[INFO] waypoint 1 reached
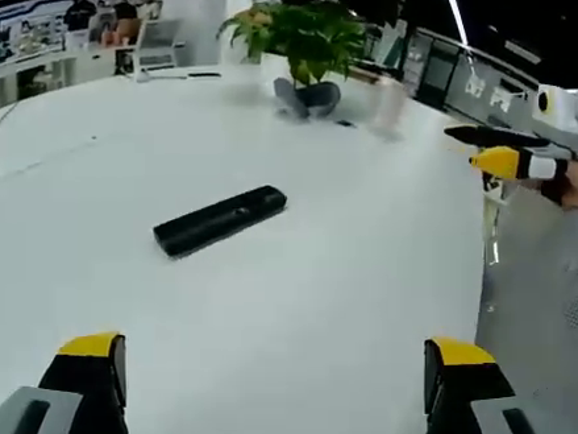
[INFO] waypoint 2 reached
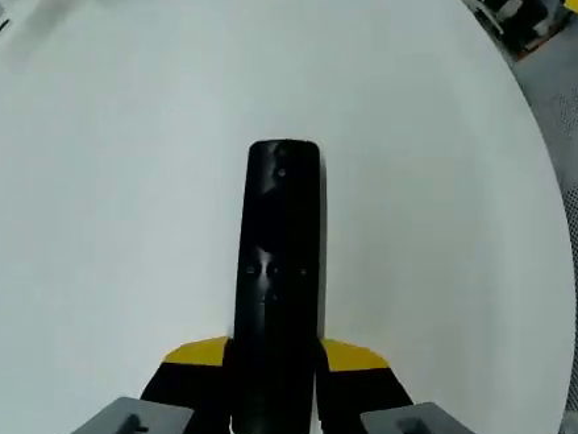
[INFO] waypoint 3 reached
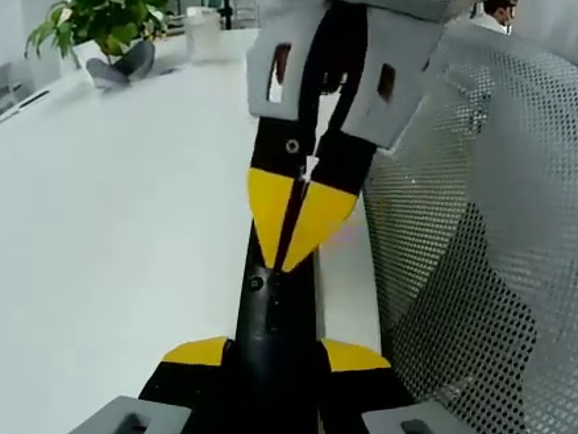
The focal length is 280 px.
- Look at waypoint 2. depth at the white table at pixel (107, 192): 5.8 inches
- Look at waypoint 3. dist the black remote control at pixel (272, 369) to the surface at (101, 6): 27.7 inches
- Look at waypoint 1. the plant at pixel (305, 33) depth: 21.7 inches
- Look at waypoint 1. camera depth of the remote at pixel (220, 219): 10.6 inches
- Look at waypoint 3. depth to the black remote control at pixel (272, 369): 3.9 inches
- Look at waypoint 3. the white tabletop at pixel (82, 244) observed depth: 6.7 inches
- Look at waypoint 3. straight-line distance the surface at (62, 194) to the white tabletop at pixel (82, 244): 3.7 inches
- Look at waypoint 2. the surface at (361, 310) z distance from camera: 5.2 inches
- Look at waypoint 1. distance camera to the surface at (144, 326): 6.9 inches
